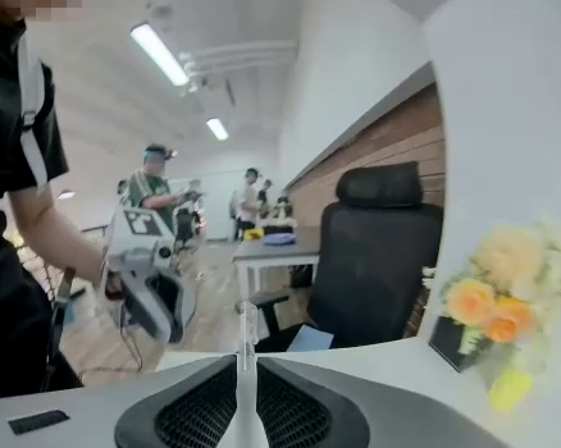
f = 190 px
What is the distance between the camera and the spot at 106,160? 2805mm
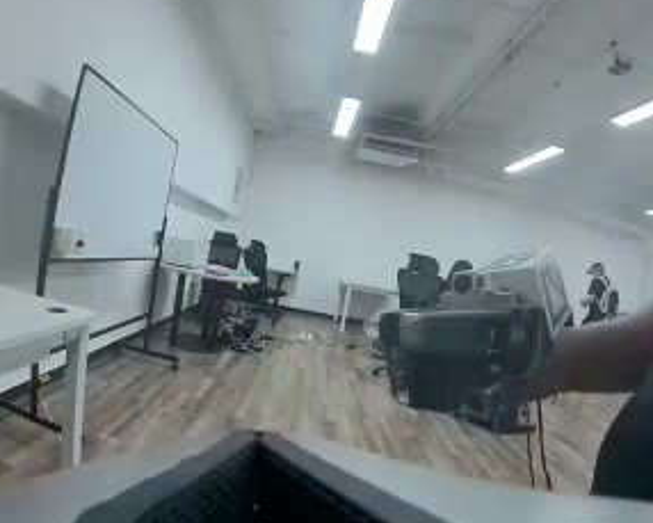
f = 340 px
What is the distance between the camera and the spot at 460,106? 4230mm
